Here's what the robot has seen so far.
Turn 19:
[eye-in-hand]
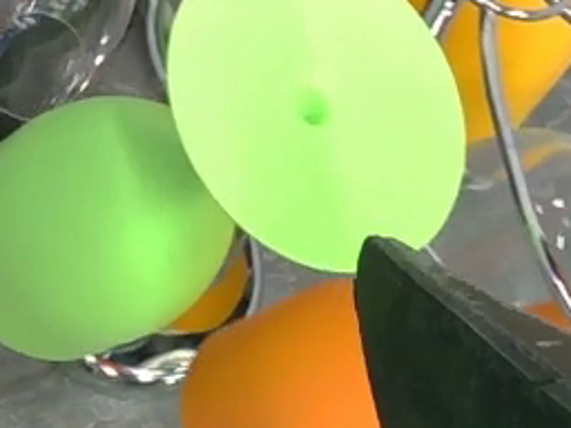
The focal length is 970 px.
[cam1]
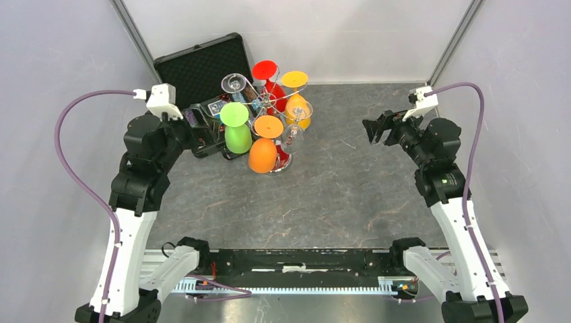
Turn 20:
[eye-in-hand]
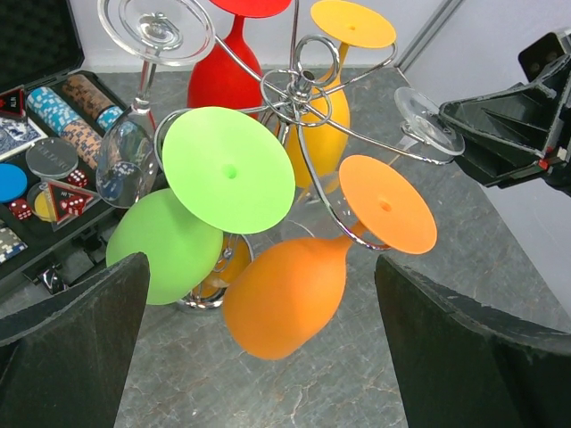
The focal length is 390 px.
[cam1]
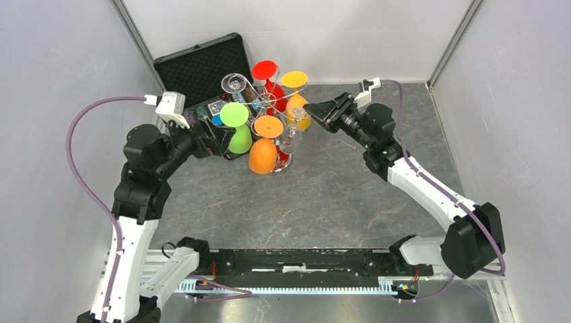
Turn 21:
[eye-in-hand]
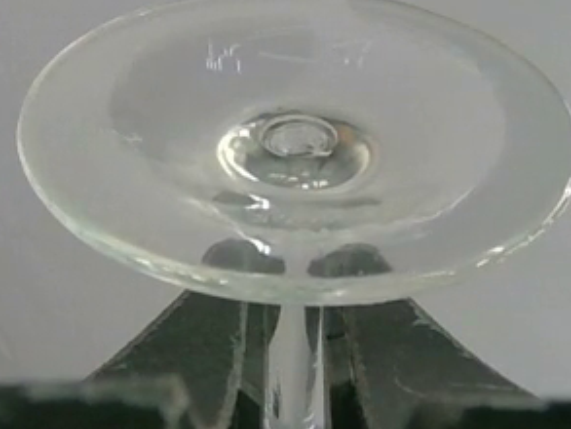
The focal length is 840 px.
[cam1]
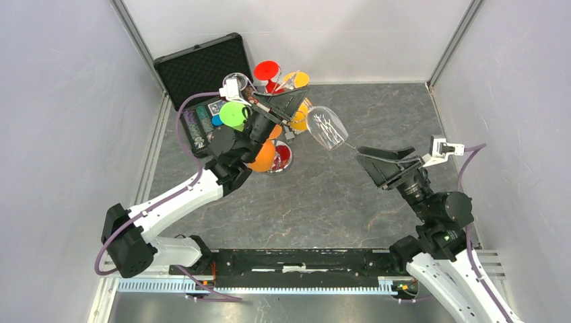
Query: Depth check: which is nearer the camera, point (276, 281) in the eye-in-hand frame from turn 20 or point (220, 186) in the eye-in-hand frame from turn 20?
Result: point (220, 186) in the eye-in-hand frame from turn 20
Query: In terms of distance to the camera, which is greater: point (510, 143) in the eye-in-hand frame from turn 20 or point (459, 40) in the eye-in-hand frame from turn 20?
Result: point (459, 40) in the eye-in-hand frame from turn 20
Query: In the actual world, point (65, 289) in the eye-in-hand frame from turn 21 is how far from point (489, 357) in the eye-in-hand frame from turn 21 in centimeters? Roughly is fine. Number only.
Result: 37
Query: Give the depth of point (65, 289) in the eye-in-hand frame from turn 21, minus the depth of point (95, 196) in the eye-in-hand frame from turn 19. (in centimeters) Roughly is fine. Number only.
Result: 50
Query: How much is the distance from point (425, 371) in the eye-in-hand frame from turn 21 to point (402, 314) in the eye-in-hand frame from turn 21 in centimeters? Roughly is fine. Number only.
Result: 2
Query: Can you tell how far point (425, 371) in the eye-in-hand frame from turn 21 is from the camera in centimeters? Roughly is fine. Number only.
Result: 8
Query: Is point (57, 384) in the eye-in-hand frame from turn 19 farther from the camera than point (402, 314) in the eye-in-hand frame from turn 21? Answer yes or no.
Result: Yes.
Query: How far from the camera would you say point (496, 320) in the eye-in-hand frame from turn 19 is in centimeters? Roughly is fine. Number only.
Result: 12
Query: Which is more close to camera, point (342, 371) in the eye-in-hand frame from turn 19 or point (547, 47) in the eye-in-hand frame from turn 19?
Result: point (342, 371) in the eye-in-hand frame from turn 19
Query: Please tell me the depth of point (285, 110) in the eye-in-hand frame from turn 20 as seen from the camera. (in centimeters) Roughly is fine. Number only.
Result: 29
